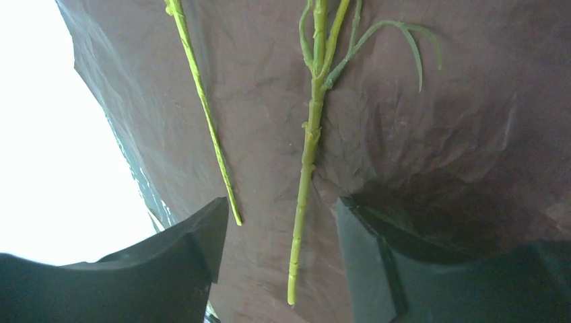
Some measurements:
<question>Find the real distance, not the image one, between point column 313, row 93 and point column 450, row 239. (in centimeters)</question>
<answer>8.4 centimetres.</answer>
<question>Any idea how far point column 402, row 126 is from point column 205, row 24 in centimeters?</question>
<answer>12.5 centimetres.</answer>
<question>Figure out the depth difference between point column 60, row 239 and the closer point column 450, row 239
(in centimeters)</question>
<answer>37.2 centimetres.</answer>
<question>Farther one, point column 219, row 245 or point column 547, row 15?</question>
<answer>Point column 219, row 245.</answer>
